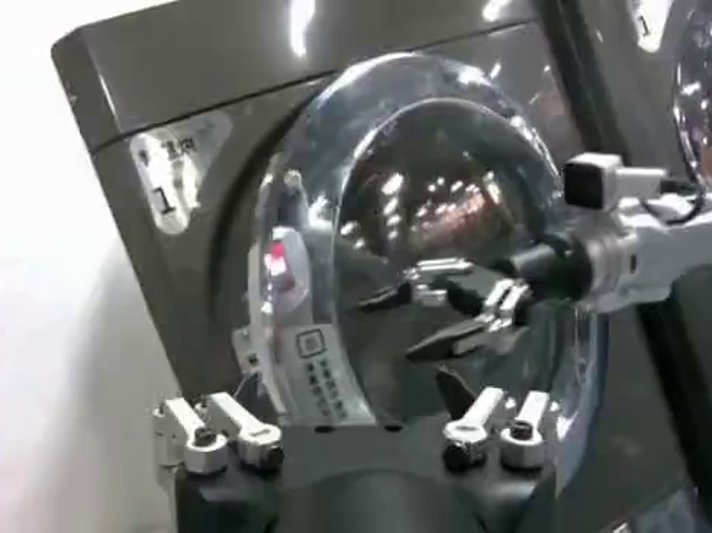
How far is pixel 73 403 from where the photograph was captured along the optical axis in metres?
1.187

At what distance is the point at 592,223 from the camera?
0.451 metres

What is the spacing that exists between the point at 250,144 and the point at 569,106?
19.61 inches

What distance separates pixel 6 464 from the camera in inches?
44.54

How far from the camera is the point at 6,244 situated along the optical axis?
1.148m

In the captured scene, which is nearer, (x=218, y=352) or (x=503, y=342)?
(x=503, y=342)

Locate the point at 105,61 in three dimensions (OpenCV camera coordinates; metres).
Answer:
(-0.285, -0.233, 0.528)

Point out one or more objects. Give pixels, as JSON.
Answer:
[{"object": "door", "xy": [447, 246]}]

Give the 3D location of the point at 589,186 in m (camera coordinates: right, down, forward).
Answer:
(0.207, -0.072, 0.437)

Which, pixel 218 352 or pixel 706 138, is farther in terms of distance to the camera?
pixel 706 138

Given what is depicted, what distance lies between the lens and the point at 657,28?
767 millimetres

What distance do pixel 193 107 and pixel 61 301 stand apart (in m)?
0.896

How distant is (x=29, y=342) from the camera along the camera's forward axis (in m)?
1.159

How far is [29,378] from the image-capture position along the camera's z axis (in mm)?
1156

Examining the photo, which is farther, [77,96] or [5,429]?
[5,429]

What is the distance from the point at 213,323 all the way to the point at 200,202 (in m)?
0.146

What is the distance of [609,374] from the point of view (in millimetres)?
744

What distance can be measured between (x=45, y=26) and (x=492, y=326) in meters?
1.383
